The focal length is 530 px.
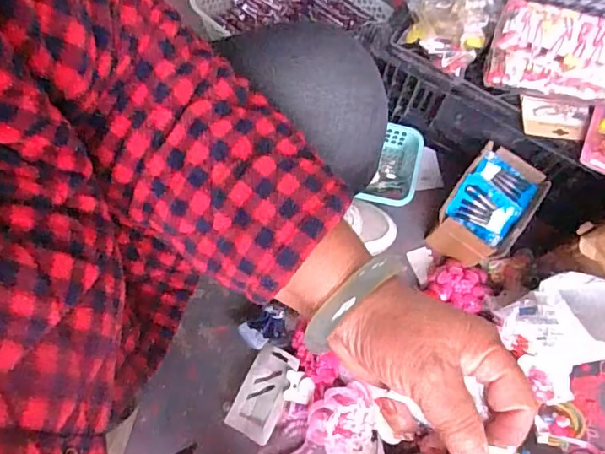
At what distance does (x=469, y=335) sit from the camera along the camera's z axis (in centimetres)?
27.4

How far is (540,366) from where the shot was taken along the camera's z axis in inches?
29.34

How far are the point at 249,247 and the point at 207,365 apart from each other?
526 mm

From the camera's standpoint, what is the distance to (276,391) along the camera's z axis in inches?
28.41

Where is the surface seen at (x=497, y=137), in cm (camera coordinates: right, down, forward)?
(27.7, -12.7, 75.9)

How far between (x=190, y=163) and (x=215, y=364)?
0.532m

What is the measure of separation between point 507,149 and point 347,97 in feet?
1.491

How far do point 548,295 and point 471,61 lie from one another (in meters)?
0.311

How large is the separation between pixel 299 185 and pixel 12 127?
0.142 meters

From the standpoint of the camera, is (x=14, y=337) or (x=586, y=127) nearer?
(x=14, y=337)

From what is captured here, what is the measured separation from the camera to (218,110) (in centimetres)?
29.8

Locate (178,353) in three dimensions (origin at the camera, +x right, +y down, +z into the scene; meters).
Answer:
(-0.183, 0.186, 0.768)

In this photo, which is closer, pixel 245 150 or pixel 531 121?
pixel 245 150

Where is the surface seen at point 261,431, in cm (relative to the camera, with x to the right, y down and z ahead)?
(-5.5, 27.8, 71.1)

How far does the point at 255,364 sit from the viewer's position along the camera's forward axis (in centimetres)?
75.0

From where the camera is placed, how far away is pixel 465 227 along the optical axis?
2.341 ft

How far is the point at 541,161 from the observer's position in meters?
0.729

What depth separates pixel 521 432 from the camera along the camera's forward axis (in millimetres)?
261

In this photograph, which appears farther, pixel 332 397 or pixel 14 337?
pixel 332 397

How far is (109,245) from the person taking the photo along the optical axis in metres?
0.260

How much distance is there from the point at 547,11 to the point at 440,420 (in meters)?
0.567

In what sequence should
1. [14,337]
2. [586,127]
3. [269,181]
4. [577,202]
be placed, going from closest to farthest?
1. [14,337]
2. [269,181]
3. [586,127]
4. [577,202]

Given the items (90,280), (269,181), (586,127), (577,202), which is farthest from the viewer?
(577,202)
